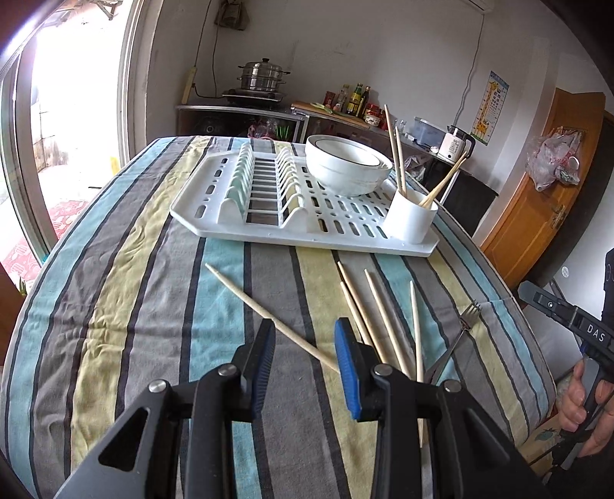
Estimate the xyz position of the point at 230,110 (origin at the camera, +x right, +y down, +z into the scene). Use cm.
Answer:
(-38.6, -80.7, 101.1)

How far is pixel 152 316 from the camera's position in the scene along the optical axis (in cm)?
16.7

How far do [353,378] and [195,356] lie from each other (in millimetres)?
130

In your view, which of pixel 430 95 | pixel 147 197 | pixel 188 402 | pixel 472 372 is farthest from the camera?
pixel 430 95

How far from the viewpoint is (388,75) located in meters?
1.170

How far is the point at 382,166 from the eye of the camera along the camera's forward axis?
1.186 ft

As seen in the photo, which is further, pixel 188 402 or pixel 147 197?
pixel 147 197

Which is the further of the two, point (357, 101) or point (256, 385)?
point (357, 101)

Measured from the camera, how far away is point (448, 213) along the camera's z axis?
1.627 feet

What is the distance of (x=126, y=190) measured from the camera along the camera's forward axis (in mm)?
286

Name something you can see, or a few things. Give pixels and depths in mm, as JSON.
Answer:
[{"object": "steamer pot", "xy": [263, 77], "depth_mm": 1006}, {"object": "white drying rack", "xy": [215, 227], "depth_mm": 247}, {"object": "cup", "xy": [409, 219], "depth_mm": 297}]

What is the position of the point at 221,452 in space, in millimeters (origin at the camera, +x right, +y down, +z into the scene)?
(-21, 47, 43)

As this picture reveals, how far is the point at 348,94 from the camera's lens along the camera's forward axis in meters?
1.292

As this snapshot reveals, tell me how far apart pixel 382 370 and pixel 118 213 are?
1.132 feet

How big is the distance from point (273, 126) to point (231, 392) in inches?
53.09

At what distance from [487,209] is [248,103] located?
204.4cm

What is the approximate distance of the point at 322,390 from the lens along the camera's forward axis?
160 millimetres

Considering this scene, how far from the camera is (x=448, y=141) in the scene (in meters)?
1.100
